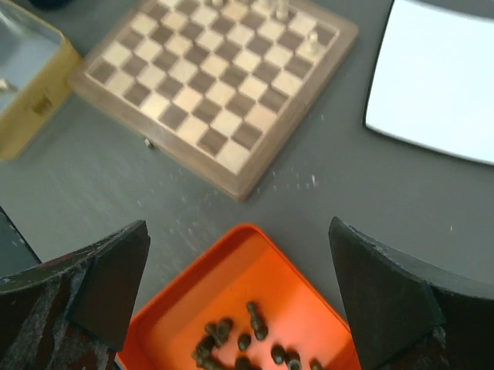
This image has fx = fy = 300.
Q1. From the wrist camera view, is the board located at (214,82) on the gripper's left side? True or false?
A1. True

Q2. how far sideways is the dark brown pawn located at (244,341) from the tool tip
[centimetres] Use signs: + is right.
A2. 0.1

Q3. By how much should the gripper move forward to bring its tips level with the board located at (214,82) (centimetres)?
A3. 27.5

